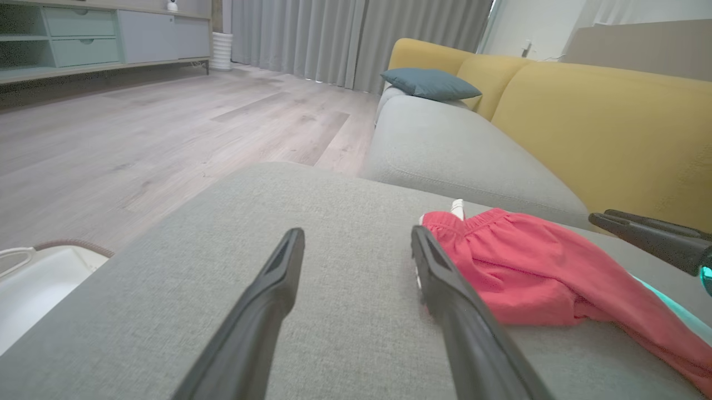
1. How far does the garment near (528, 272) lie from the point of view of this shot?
about 0.25 m
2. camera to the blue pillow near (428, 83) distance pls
about 1.57 m
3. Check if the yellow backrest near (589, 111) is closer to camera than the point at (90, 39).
yes
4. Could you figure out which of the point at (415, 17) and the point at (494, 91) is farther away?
the point at (415, 17)
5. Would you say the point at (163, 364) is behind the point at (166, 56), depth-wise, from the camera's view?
no
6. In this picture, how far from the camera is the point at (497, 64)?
about 1.65 m
